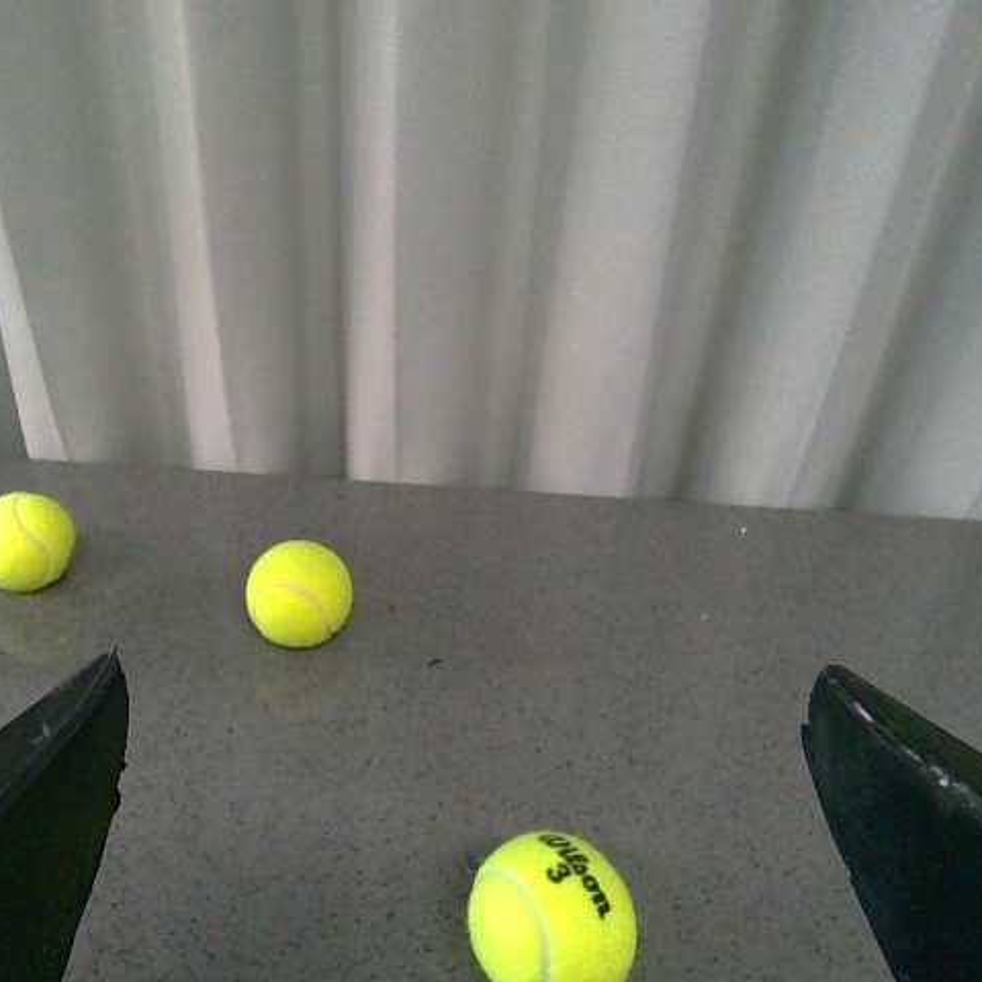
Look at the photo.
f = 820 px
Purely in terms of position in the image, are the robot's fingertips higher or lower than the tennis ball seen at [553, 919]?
higher

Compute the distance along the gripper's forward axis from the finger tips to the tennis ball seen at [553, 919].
~10.6 centimeters

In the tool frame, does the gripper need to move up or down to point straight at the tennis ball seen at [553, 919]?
down

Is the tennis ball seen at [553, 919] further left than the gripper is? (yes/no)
no

